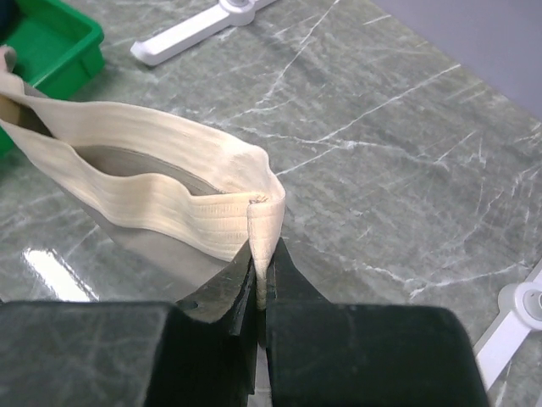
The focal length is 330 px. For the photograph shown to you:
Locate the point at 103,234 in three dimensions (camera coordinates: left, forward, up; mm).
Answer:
(205, 391, -38)

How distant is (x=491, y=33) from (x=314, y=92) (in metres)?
0.292

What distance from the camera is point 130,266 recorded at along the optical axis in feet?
1.252

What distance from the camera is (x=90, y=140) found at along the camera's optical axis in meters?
0.175

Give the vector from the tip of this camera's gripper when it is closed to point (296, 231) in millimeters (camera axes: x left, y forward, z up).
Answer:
(-30, 272, -19)

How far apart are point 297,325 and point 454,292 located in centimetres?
45.7

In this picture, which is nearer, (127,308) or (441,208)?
(127,308)

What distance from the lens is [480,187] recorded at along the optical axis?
0.481 metres

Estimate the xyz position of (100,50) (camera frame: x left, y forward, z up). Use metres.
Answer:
(0.241, 0.449, 0.206)

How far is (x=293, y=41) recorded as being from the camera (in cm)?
53.7

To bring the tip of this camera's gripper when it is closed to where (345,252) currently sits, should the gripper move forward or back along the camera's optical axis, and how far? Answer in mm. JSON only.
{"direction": "forward", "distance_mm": 271}

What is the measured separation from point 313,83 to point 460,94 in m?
0.246

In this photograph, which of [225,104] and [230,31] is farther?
[230,31]

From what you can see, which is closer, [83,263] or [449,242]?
[83,263]

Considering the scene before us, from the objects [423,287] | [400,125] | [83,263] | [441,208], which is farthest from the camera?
[400,125]

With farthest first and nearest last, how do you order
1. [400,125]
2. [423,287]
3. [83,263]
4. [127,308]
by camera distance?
[400,125] > [423,287] > [83,263] > [127,308]

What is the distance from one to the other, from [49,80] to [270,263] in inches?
16.99

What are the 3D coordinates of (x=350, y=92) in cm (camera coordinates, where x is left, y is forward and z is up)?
(-11.2, 51.3, 16.8)

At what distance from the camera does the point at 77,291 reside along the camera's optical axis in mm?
365

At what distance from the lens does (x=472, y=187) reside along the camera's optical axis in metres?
0.479

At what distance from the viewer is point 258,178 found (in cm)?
14.9

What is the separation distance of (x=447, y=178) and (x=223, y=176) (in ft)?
1.369

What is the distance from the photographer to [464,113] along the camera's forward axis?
52.9 cm

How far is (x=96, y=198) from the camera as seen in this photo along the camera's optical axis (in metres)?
0.193

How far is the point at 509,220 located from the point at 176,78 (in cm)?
51.9

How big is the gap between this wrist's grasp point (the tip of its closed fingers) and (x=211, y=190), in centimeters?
4.4

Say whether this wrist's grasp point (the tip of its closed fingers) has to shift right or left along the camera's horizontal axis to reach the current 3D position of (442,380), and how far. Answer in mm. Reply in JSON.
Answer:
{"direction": "right", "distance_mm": 20}
